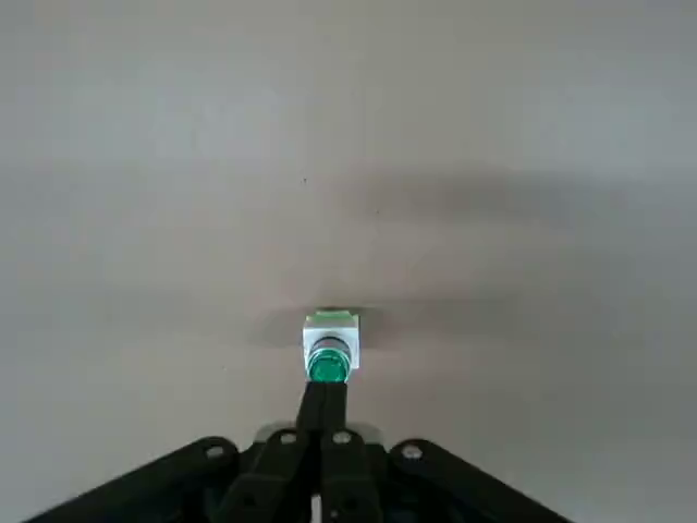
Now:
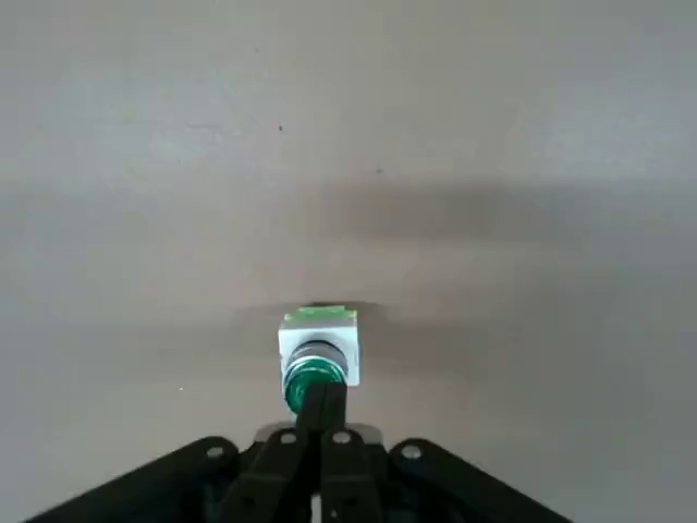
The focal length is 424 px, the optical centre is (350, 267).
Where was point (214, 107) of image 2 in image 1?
[255, 162]
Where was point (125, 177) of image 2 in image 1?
[187, 211]
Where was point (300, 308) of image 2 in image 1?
[317, 312]
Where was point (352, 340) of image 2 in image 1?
[354, 337]
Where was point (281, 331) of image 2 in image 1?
[305, 330]
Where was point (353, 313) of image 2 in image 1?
[355, 317]
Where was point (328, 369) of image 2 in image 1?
[338, 358]
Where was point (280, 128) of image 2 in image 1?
[304, 178]
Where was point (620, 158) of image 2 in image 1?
[558, 205]
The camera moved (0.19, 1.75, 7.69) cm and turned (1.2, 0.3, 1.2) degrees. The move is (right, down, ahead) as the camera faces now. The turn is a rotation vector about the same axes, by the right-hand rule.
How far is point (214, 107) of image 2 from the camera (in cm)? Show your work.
Same point in image 1: (255, 162)
Lens distortion: small
Corrected for the turn = (255, 162) rotated by (-1.2, -0.3, -1.2) degrees = (251, 173)
Shift in y = 173 - 107 = 66 px
Pixels from centre = 173 - 267 = -94 px
Depth = (focal length × move down - pixels from centre × move ahead) / shift = (424 × 1.75 - (-94) × 7.69) / 66 = (742 - (-722.86)) / 66 = 1464.86 / 66 = 22.2 cm
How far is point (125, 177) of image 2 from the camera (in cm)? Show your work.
Same point in image 1: (187, 211)
Lens distortion: small
Corrected for the turn = (187, 211) rotated by (-1.2, -0.3, -1.2) degrees = (184, 223)
Shift in x = 184 - 125 = 59 px
Pixels from centre = 184 - 350 = -166 px
Depth = (focal length × move right - pixels from centre × move ahead) / shift = (424 × 0.19 - (-166) × 7.69) / 59 = (80.56 - (-1276.54)) / 59 = 1357.1 / 59 = 23.0 cm
